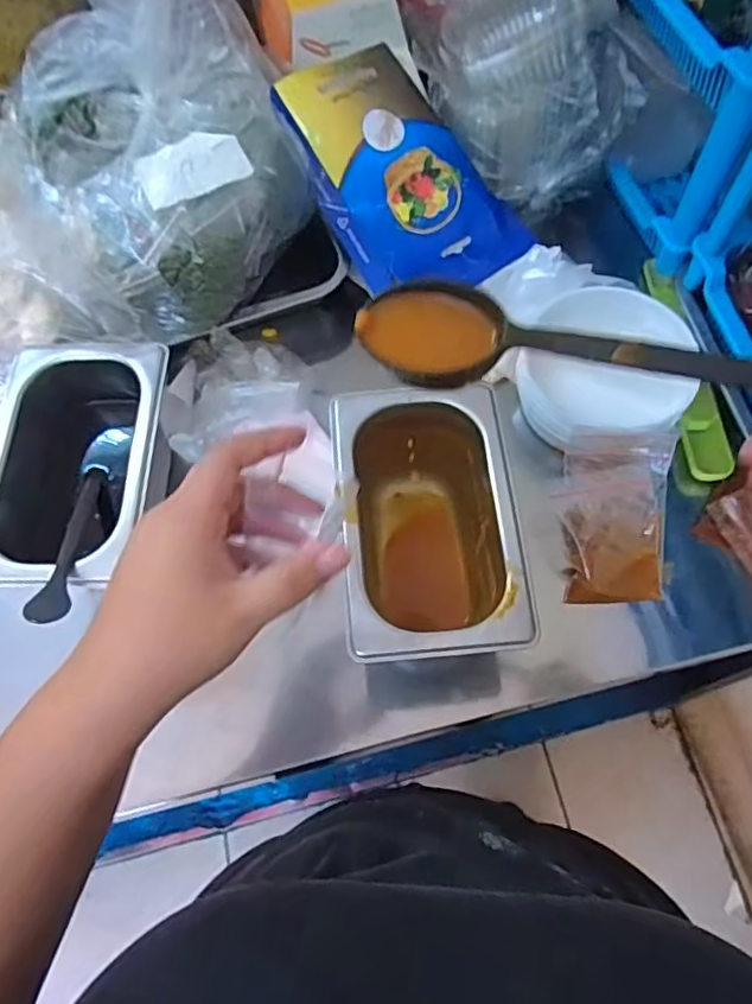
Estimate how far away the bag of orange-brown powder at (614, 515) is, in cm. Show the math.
Endpoints: (614, 432), (614, 603)
Real size ≈ 12.4 cm
Apparent size = 603 − 432 = 171 px
Focal length ≈ 670 px
Depth = focal length × real size / apparent size = 670 × 12.4 / 171 = 48.6 cm
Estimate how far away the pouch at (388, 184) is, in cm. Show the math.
Endpoints: (329, 62), (472, 285)
Real size ≈ 22.2 cm
Apparent size = √((472 − 329)² + (285 − 62)²) = 265 px
Depth = focal length × real size / apparent size = 670 × 22.2 / 265 = 56.1 cm
